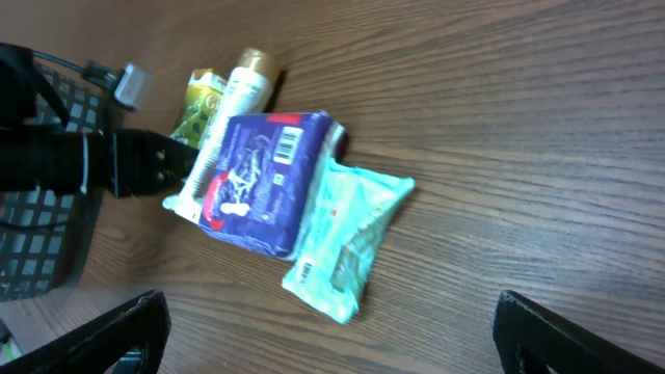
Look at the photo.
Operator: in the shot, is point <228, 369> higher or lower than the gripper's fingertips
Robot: lower
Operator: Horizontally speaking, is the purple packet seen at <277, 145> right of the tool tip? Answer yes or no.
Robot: no
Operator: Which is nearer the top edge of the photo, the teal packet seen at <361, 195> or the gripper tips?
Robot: the teal packet seen at <361, 195>
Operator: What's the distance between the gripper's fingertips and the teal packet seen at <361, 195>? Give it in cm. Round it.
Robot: 19 centimeters
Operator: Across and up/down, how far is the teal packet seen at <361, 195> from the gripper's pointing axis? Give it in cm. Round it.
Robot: right: 2 centimeters, down: 5 centimeters
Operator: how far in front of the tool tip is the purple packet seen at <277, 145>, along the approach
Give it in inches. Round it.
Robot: 8 inches
